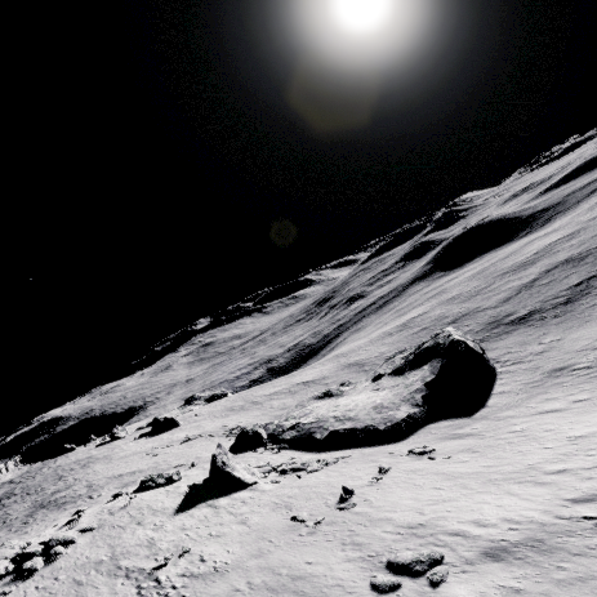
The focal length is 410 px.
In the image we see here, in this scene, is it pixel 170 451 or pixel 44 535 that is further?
pixel 170 451

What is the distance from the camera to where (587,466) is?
67.2 feet

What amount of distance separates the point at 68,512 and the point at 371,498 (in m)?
28.3

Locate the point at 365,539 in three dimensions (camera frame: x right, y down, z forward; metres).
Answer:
(2.78, 10.48, 18.27)

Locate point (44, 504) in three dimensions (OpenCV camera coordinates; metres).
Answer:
(-28.14, 22.88, 43.18)

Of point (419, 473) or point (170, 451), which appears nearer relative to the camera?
point (419, 473)

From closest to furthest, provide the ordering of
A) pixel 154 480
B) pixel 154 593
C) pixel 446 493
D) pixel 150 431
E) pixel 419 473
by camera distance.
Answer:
pixel 154 593, pixel 446 493, pixel 419 473, pixel 154 480, pixel 150 431

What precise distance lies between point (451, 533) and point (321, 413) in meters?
26.7

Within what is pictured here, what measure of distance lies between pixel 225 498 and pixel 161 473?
843 cm

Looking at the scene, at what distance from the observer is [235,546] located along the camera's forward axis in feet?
65.0

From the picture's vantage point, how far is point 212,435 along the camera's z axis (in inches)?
2140

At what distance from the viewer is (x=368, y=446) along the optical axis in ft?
113

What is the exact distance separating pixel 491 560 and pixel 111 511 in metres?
23.2

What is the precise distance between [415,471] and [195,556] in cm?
1341

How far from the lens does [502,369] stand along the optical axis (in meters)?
46.1

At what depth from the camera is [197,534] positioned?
70.9 ft

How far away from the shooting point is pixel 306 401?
55.9m

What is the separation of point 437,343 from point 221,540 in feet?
116

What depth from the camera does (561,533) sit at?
52.6ft

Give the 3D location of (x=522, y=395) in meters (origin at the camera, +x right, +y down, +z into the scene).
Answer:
(18.19, 8.06, 35.91)

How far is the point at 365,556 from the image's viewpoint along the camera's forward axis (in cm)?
1701

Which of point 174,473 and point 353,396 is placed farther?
point 353,396

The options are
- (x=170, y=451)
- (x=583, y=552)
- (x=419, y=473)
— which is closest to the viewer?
(x=583, y=552)
